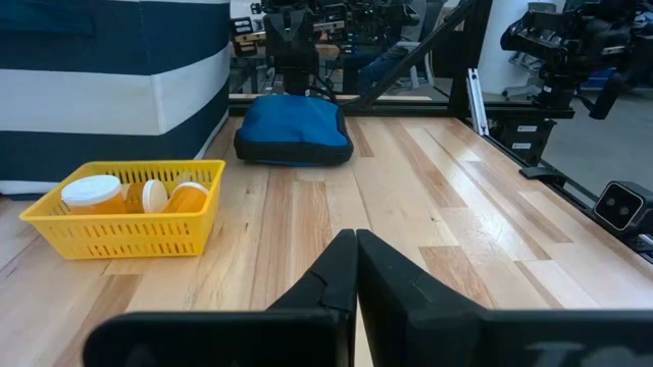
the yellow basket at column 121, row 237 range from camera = 29.9 centimetres
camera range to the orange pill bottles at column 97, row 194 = 28.9 centimetres
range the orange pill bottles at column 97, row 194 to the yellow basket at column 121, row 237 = 4.3 centimetres
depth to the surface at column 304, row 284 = 6.8 centimetres
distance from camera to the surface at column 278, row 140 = 49.5 centimetres
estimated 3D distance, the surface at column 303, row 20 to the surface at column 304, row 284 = 50.5 centimetres
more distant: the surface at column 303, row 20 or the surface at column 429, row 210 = the surface at column 303, row 20
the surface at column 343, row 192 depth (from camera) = 45.2 centimetres
